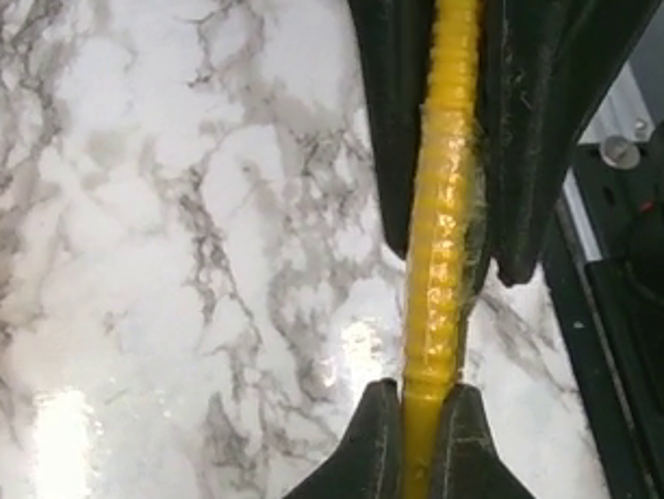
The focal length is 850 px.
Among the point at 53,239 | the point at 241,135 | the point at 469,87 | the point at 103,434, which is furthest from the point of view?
the point at 241,135

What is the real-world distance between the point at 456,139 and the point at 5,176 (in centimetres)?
42.1

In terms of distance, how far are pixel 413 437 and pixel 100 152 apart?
439 millimetres

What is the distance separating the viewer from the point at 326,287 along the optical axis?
0.499m

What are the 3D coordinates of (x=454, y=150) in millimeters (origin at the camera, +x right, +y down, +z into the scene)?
(19, -15, 132)

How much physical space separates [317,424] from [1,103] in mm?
263

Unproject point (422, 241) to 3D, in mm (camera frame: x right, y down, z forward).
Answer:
(14, -1, 134)

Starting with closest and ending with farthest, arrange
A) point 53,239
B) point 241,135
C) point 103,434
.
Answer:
point 103,434 → point 53,239 → point 241,135

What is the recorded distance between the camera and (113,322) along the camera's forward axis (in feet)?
1.539

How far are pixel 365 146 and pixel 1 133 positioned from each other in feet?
0.694

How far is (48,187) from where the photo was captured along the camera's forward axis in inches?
19.84

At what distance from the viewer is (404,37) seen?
0.133 m

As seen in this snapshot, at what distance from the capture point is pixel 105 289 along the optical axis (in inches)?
18.80

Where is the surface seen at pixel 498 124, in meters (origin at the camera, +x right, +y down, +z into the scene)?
(0.026, -0.019, 0.131)

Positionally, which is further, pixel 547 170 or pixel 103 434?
pixel 103 434

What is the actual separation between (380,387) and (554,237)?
0.440 meters

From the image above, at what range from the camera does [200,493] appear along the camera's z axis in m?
0.430

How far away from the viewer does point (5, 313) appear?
1.518 ft

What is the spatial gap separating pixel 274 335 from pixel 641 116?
1.076 feet

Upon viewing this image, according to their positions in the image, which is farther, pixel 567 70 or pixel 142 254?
pixel 142 254

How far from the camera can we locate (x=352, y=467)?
0.336 feet

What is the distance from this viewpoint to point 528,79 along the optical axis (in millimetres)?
126
